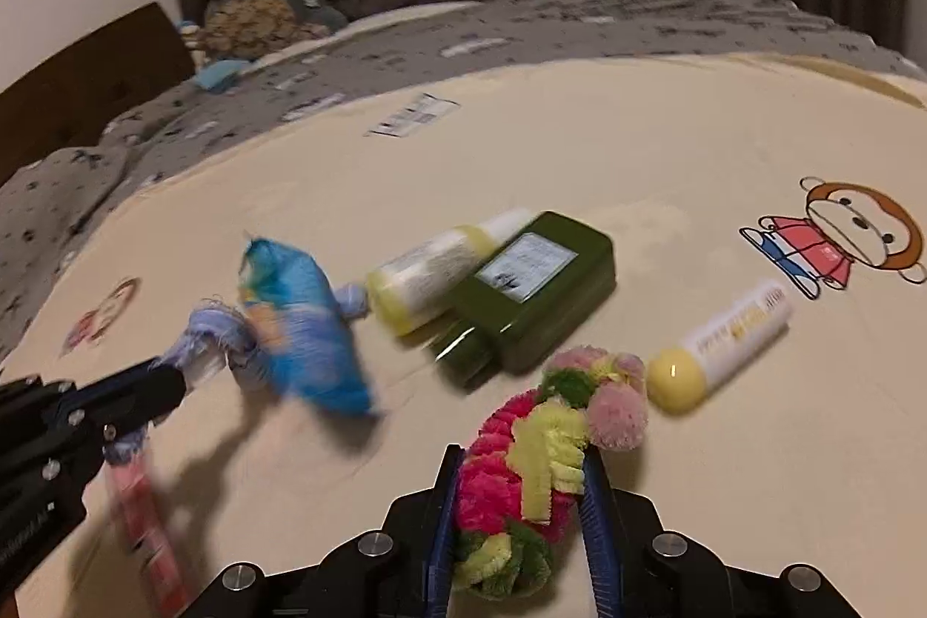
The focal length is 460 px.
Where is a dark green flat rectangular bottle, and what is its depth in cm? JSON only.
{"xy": [530, 296], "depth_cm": 16.2}
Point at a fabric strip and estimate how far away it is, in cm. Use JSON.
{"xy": [211, 336], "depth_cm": 14.8}
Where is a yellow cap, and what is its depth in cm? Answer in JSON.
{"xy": [676, 380], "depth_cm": 14.0}
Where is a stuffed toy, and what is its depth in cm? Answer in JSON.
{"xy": [259, 10], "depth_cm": 102.8}
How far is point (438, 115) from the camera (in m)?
0.353
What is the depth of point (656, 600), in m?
0.066
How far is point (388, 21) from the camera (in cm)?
102.0
